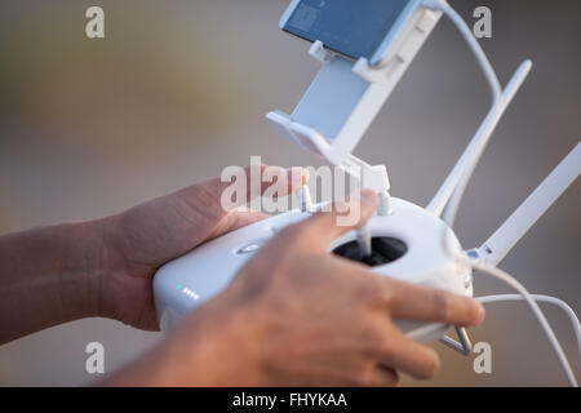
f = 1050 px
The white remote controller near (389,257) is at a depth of 599 millimeters.
